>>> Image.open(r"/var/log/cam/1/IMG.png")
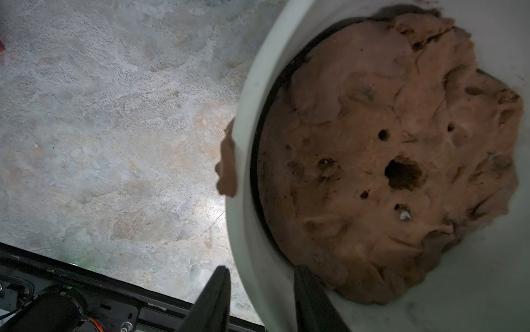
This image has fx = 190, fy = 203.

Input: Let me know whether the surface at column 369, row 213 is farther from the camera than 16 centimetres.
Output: no
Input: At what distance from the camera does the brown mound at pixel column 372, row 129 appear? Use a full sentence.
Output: The camera sees the brown mound at pixel column 372, row 129 at a depth of 11.6 centimetres.
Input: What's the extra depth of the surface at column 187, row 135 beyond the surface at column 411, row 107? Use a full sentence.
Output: From the viewpoint, the surface at column 187, row 135 is farther than the surface at column 411, row 107 by approximately 11.5 centimetres.
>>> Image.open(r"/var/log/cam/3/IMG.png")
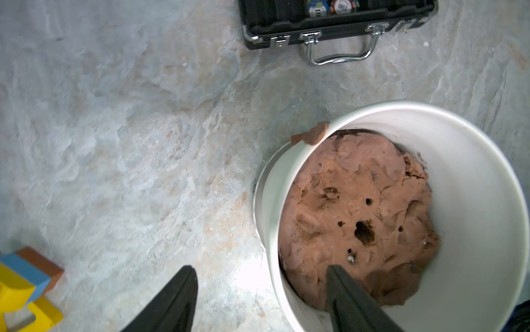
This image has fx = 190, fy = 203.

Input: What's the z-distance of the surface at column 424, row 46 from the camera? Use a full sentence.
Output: The surface at column 424, row 46 sits 31.5 centimetres from the camera.
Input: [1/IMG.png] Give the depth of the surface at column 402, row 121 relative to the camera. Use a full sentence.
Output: The surface at column 402, row 121 has a depth from the camera of 11.6 centimetres.
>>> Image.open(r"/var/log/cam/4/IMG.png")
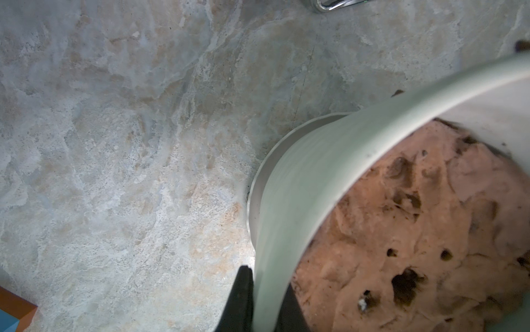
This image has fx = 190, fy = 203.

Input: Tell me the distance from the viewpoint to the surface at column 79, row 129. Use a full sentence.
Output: The surface at column 79, row 129 sits 22.1 centimetres from the camera.
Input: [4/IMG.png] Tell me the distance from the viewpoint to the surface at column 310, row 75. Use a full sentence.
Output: Along the camera's viewing axis, the surface at column 310, row 75 is 21.1 centimetres out.
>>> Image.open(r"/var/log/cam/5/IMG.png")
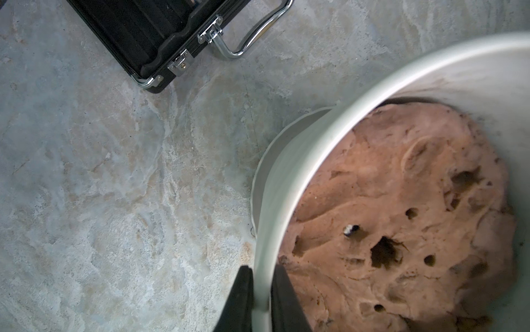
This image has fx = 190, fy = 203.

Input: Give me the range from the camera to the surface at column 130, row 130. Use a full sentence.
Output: Looking through the camera, the surface at column 130, row 130 is about 24.4 centimetres away.
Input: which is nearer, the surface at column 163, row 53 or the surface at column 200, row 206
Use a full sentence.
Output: The surface at column 163, row 53 and the surface at column 200, row 206 differ in depth, and the closer of them is the surface at column 163, row 53.
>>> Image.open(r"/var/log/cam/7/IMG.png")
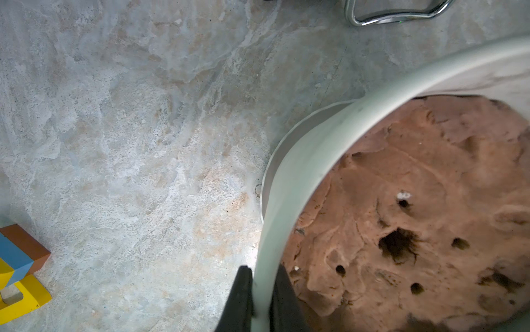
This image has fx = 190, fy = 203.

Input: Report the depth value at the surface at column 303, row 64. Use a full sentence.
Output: Relative to the camera, the surface at column 303, row 64 sits at a depth of 22.1 centimetres.
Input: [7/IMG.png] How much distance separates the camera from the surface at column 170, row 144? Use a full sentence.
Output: The camera sees the surface at column 170, row 144 at a depth of 24.3 centimetres.
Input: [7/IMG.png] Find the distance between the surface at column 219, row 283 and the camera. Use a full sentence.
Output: The camera is separated from the surface at column 219, row 283 by 25.7 centimetres.
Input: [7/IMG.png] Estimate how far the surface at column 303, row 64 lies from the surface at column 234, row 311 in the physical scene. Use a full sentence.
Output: The direct distance between the surface at column 234, row 311 and the surface at column 303, row 64 works out to 23.3 centimetres.
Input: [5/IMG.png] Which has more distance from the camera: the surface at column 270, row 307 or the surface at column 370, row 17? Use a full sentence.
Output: Ranking the surface at column 370, row 17 and the surface at column 270, row 307 by depth, the farther comes out as the surface at column 370, row 17.
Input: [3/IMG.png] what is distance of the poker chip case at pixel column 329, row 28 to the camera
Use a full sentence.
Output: The poker chip case at pixel column 329, row 28 has a depth from the camera of 27.4 centimetres.
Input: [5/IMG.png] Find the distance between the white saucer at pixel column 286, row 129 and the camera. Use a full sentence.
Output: The camera is separated from the white saucer at pixel column 286, row 129 by 23.5 centimetres.
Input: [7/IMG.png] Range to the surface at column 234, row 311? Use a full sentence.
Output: Seen from the camera, the surface at column 234, row 311 lies at a depth of 6.5 centimetres.
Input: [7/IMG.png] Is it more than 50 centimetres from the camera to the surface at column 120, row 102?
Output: no
